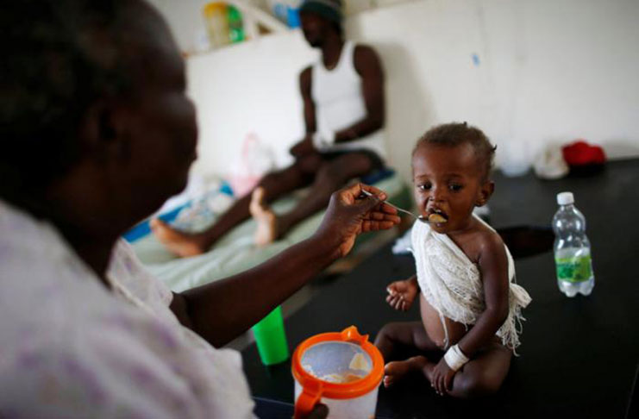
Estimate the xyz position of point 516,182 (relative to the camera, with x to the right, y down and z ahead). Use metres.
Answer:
(0.84, -0.12, 2.05)

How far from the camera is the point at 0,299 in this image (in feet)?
1.34

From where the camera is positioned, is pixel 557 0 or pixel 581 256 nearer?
pixel 581 256

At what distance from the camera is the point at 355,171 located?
2479 millimetres

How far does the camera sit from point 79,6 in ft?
1.52

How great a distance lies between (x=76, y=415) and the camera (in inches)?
16.4

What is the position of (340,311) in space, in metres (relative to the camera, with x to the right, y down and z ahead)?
(0.05, 0.27, 1.26)

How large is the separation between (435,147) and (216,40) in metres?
2.71

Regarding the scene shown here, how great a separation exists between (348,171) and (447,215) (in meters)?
1.57

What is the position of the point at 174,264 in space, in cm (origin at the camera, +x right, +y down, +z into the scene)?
(-63, 24, 207)

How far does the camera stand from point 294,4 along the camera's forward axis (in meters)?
2.91

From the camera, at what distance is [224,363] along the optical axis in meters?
0.61

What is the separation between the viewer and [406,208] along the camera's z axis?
268 centimetres

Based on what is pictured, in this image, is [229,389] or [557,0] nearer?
[229,389]

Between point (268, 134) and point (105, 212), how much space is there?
2773 mm

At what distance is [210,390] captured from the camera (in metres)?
0.51

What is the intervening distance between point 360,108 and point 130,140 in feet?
7.50

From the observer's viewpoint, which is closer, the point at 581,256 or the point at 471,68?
the point at 581,256

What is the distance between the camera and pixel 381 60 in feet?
8.76

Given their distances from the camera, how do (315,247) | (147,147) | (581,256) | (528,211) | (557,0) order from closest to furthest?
(147,147)
(315,247)
(581,256)
(528,211)
(557,0)

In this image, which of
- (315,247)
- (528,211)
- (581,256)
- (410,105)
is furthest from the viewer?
(410,105)

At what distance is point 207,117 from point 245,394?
312 cm

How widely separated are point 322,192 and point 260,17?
51.1 inches
